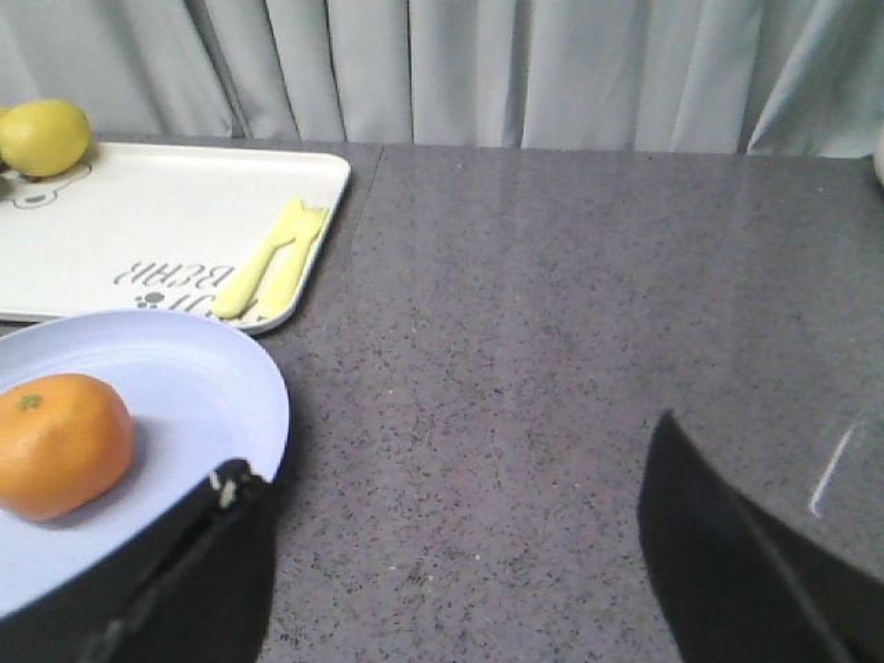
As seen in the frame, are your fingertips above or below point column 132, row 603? above
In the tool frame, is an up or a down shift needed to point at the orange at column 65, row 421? down
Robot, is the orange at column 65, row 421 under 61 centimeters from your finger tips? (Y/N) Y
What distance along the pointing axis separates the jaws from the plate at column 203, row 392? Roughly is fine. 28 centimeters
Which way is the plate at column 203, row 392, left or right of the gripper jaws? left
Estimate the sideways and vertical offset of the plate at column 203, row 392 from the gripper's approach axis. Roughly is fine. 15 centimeters to the left, then 12 centimeters down
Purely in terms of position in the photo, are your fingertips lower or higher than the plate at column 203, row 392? lower
